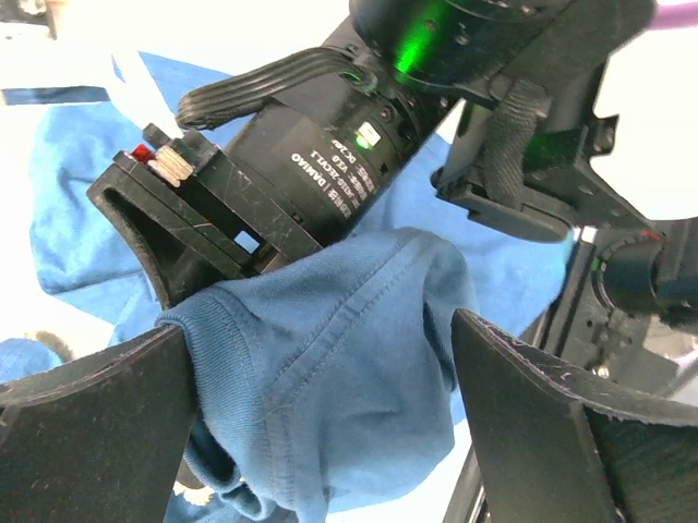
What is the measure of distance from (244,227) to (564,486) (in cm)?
10.6

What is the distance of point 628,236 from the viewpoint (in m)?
0.364

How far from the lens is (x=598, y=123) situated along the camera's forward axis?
0.133 m

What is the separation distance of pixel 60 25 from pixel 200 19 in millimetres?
106

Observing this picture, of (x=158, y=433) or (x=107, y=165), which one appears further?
(x=107, y=165)

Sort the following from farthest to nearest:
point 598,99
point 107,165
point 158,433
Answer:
point 107,165 → point 598,99 → point 158,433

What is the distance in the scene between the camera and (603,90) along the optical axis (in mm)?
131

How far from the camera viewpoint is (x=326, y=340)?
0.123 meters

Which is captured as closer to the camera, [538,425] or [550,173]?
[538,425]

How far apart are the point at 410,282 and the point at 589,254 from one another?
0.313m

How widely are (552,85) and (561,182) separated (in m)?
0.038

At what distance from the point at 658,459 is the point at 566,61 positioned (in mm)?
101

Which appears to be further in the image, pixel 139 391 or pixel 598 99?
pixel 598 99

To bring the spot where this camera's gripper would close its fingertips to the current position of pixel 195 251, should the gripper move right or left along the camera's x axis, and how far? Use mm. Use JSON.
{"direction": "left", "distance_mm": 41}

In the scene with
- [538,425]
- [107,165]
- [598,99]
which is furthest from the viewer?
[107,165]

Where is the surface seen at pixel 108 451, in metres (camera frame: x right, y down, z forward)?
(-0.048, 0.038, 0.085)

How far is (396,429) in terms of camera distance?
0.418 ft

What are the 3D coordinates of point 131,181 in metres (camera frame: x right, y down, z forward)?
(-0.060, -0.023, 0.118)

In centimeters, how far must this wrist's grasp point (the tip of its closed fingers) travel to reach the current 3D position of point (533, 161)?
9.0

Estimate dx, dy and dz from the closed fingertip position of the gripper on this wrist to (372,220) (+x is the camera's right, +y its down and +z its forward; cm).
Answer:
(2.6, -5.3, 20.0)

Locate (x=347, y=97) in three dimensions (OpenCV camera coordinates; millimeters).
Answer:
(0, -56, 143)

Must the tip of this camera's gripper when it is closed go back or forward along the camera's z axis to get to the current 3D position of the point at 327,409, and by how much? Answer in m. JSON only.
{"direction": "back", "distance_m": 0.026}

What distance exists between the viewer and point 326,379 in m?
0.122

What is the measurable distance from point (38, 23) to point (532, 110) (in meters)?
0.379

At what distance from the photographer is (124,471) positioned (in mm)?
91

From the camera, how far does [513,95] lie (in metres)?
0.129

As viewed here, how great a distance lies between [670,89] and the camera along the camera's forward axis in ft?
0.397
